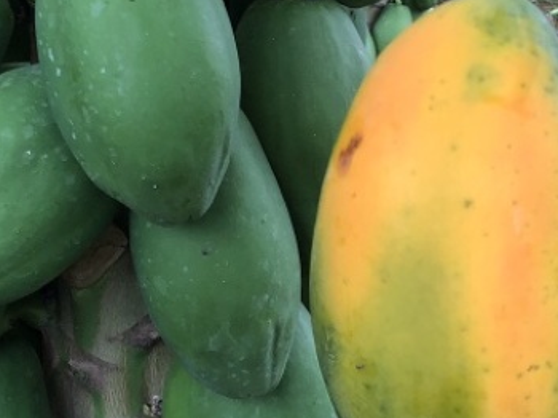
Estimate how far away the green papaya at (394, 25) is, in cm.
304.5
